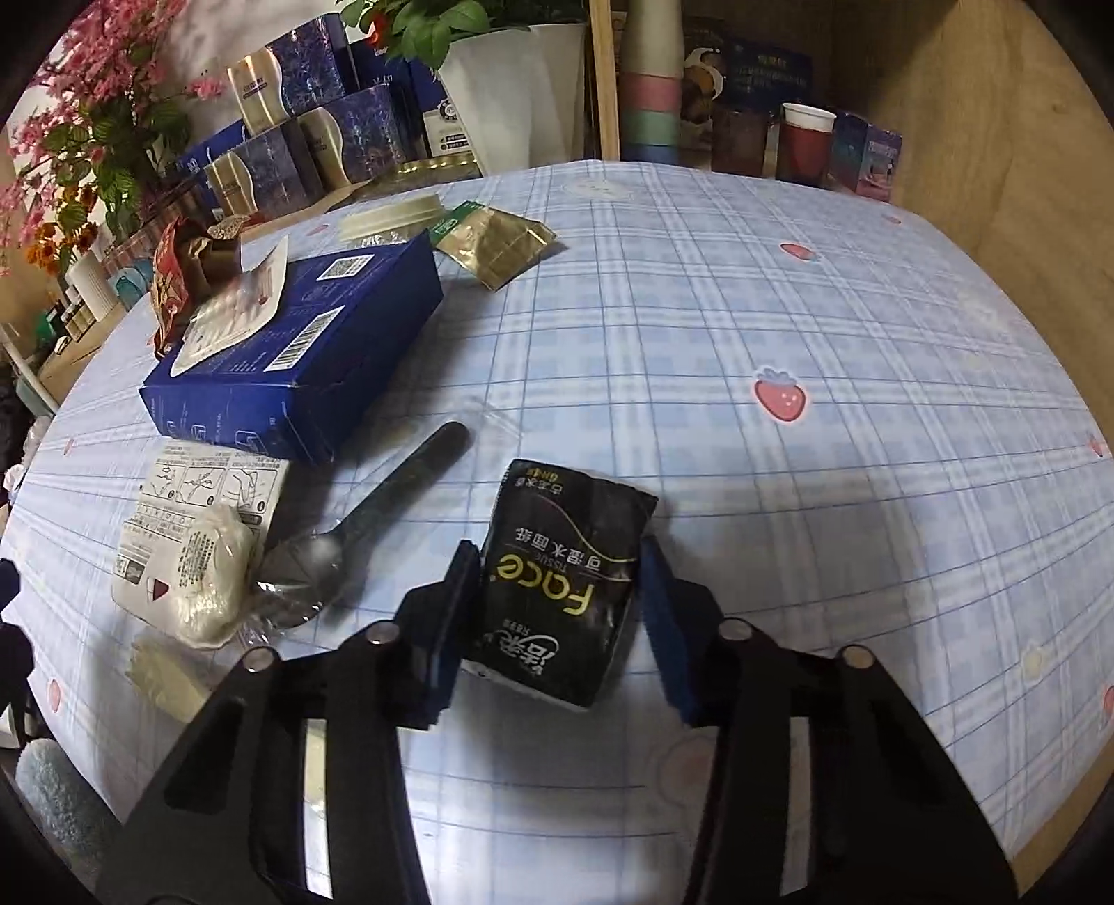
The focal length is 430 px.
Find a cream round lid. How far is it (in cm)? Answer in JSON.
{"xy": [394, 216], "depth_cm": 26.0}
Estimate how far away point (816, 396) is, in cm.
16.5
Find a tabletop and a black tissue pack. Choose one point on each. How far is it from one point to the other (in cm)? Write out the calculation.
Tabletop: pixel (801, 293), depth ≈ 21.4 cm
Black tissue pack: pixel (565, 578), depth ≈ 11.3 cm
Offset across the image ≈ 19.1 cm
Depth offset = 21.4 - 11.3 = 10.1 cm
Straight-line distance = √(offset across the image² + depth offset²) = √(19.1² + 10.1²) = 21.6 cm
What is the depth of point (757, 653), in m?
0.068
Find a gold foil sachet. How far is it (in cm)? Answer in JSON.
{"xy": [498, 241], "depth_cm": 22.9}
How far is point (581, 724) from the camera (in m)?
0.101
